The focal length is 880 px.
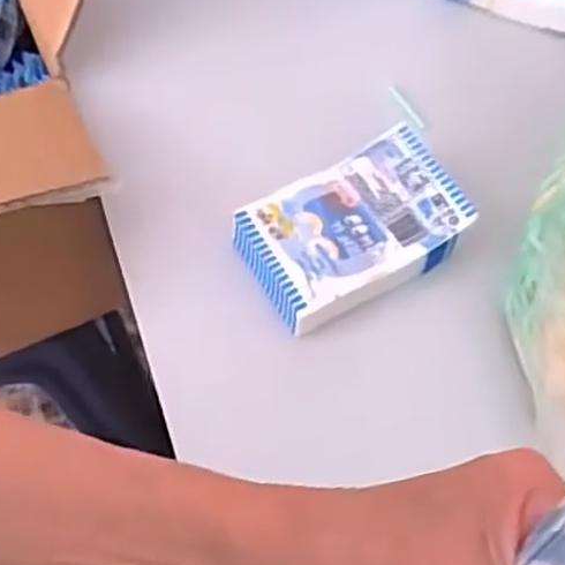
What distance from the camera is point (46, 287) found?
64.0 centimetres

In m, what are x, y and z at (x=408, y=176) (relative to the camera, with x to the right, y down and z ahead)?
(0.065, -0.054, 0.455)

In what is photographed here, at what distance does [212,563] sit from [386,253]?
217mm

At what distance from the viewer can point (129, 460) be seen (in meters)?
0.285

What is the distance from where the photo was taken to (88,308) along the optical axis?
683 mm

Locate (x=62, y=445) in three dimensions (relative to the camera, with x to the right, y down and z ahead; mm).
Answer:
(-73, 55, 291)

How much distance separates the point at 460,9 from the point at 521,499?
38.7 centimetres

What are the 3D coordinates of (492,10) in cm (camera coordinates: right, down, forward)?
(12.9, -16.6, 54.9)

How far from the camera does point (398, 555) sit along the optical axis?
0.249 meters

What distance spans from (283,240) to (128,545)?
20.9 cm

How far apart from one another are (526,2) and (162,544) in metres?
0.409

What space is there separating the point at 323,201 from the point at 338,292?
55 mm

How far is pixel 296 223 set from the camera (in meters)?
0.450

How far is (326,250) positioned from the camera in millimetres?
440

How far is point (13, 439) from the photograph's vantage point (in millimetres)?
293

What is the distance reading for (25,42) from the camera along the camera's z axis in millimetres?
621

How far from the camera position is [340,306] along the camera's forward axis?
17.12 inches
